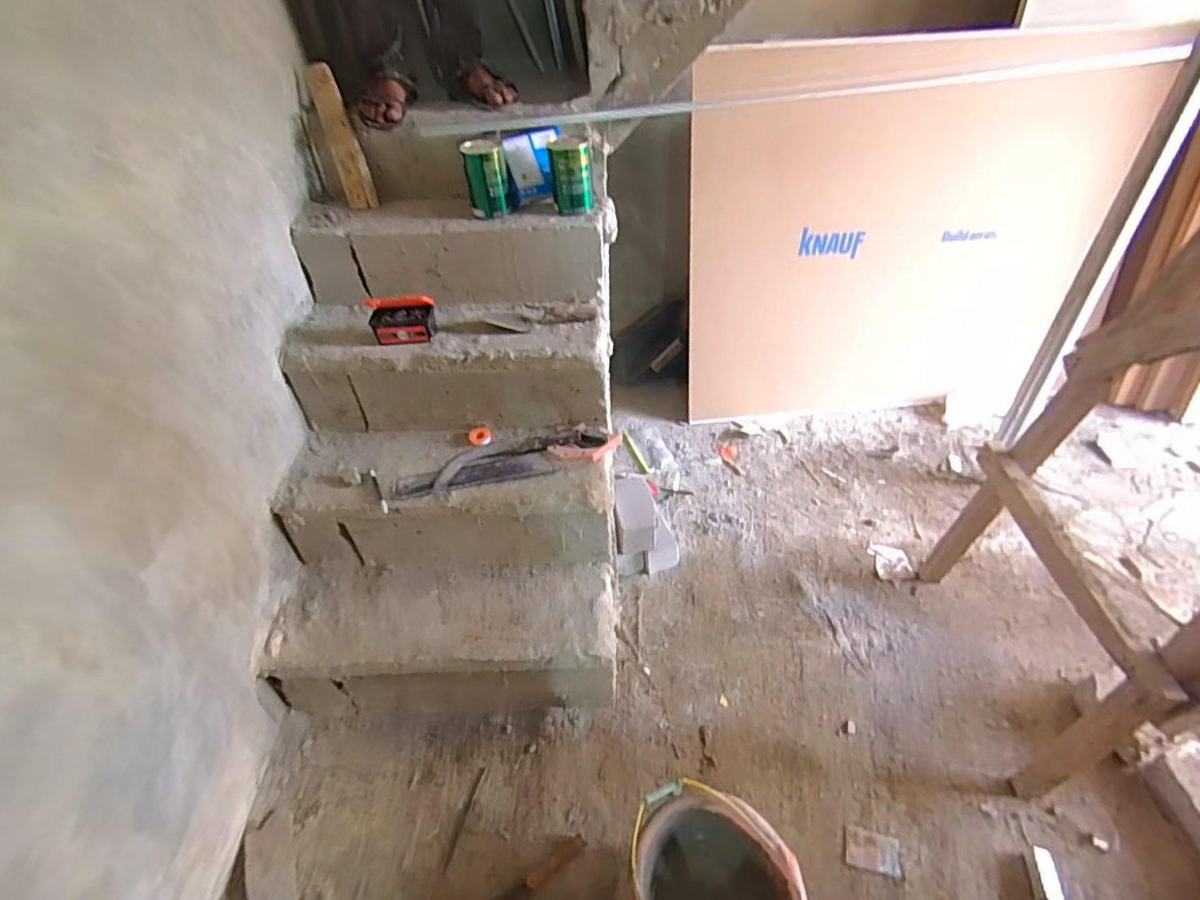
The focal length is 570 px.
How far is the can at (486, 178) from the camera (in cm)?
134.5
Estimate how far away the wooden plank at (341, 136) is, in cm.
141.9
